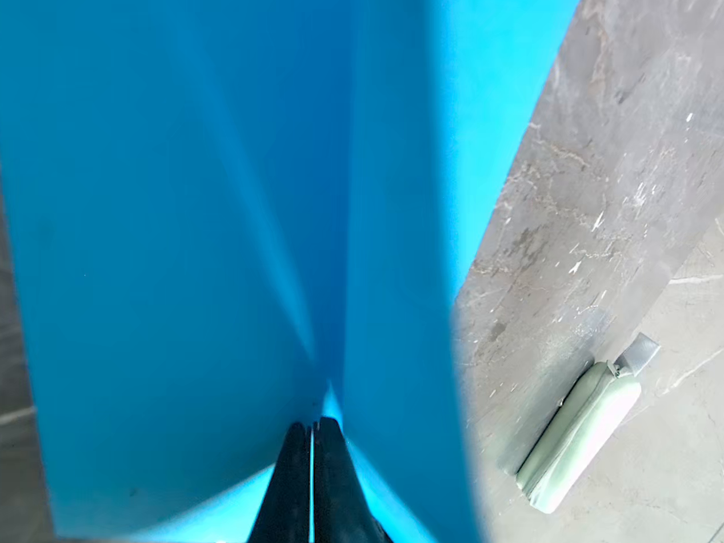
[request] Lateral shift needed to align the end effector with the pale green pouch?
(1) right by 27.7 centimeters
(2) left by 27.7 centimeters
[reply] (1) right by 27.7 centimeters
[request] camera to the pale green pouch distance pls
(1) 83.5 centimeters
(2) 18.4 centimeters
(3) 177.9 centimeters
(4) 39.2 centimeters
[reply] (4) 39.2 centimeters
